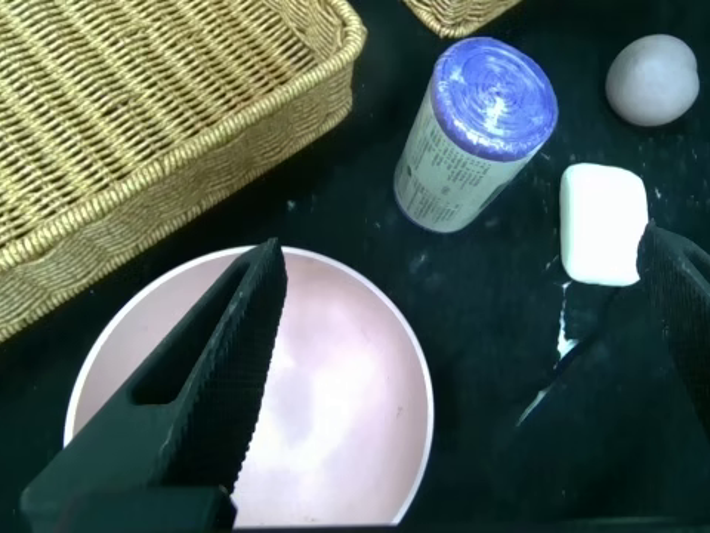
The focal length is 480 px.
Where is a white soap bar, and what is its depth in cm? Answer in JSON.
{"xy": [604, 208], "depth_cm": 33.4}
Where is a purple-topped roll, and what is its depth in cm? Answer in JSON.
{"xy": [485, 120], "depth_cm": 22.0}
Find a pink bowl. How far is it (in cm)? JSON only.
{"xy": [340, 441], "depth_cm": 26.7}
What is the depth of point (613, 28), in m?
0.41
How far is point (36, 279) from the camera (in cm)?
22.8
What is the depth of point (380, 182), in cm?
32.4
